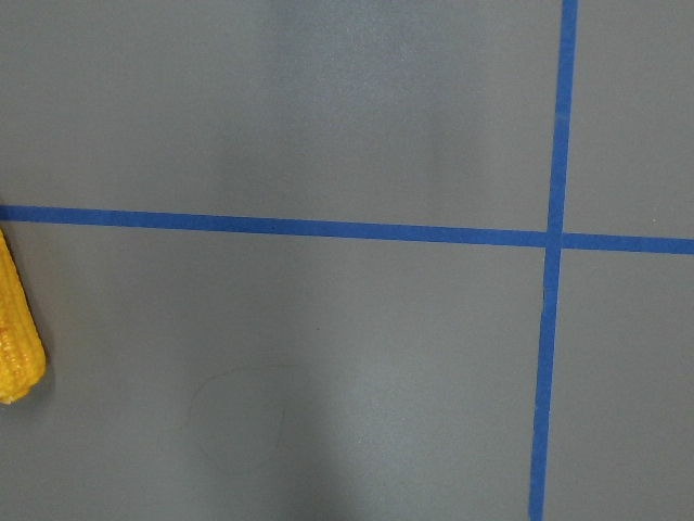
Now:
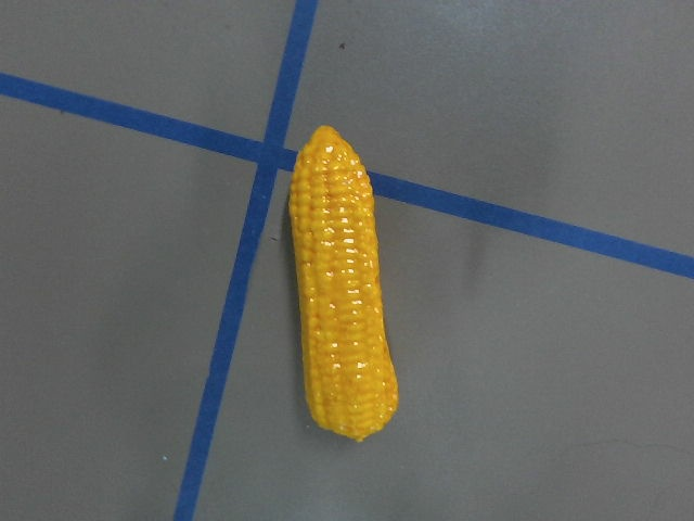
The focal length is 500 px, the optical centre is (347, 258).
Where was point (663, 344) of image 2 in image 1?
[260, 287]
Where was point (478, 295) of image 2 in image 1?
[113, 280]
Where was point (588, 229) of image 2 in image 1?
[180, 213]
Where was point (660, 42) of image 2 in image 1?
[194, 71]
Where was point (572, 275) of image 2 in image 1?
[177, 250]
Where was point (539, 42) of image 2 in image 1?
[109, 89]
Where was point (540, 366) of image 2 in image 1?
[173, 324]
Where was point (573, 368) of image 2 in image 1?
[198, 320]
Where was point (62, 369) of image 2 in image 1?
out of view
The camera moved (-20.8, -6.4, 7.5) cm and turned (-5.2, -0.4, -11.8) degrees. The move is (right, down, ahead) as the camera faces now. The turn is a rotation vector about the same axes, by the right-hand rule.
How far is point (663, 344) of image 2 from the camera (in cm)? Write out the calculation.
In image 1: (260, 287)
Lens distortion: small
Without the rotation = (260, 287) rotated by (5.2, 0.4, 11.8) degrees = (264, 224)
Disparity in x = 264 - 663 = -399 px
Pixels from centre = 264 - 347 = -83 px
Depth = (focal length * move right - pixels from centre * move ahead) / disparity = (500 * (-20.8) - (-83) * 7.5) / (-399) = (-10400 - (-622.5)) / (-399) = -9777.5 / (-399) = 24.5 cm
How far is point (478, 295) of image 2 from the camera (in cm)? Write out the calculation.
In image 1: (113, 280)
Lens distortion: small
Without the rotation = (113, 280) rotated by (5.2, 0.4, 11.8) degrees = (121, 187)
Disparity in x = 121 - 478 = -357 px
Pixels from centre = 121 - 347 = -226 px
Depth = (focal length * move right - pixels from centre * move ahead) / disparity = (500 * (-20.8) - (-226) * 7.5) / (-357) = (-10400 - (-1695)) / (-357) = -8705 / (-357) = 24.4 cm
